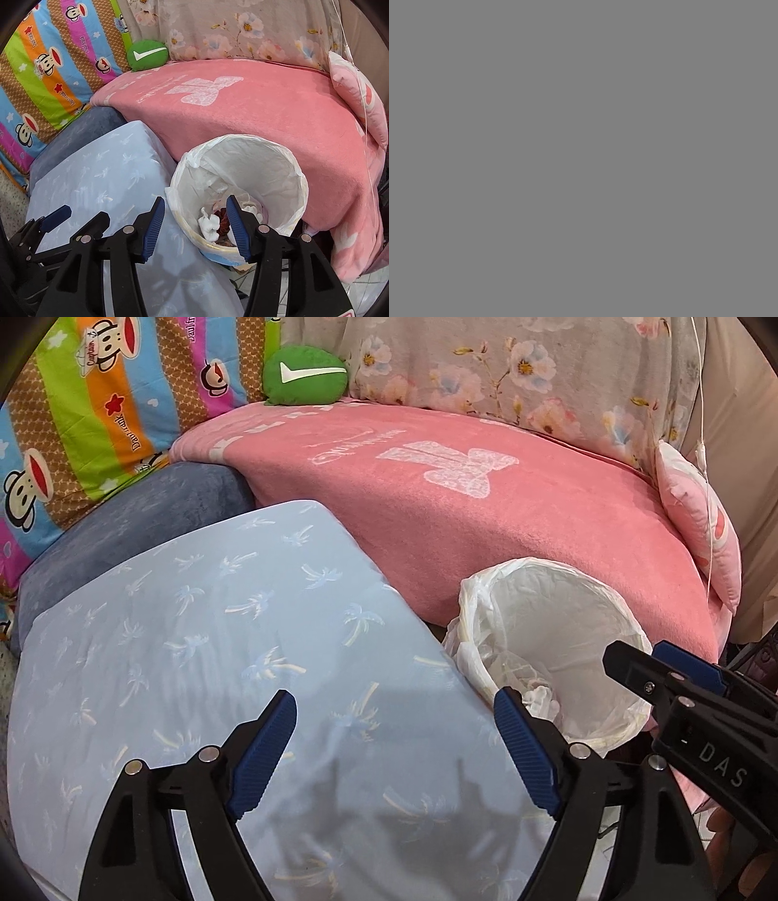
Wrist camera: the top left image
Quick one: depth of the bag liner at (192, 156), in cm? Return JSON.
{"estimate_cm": 30.1}
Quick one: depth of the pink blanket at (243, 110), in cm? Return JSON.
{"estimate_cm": 34.7}
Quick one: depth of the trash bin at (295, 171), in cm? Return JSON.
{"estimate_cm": 23.1}
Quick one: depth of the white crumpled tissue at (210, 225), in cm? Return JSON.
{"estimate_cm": 31.8}
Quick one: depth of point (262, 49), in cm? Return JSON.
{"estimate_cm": 61.1}
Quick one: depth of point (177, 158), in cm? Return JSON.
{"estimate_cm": 55.0}
